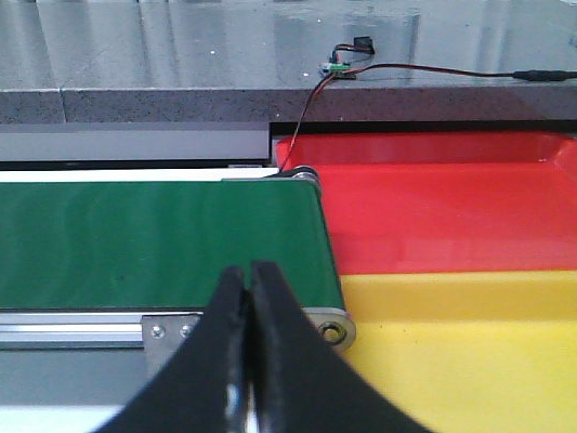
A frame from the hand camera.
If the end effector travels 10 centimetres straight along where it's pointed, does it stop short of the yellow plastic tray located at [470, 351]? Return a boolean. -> true
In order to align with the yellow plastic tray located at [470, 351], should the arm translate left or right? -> right
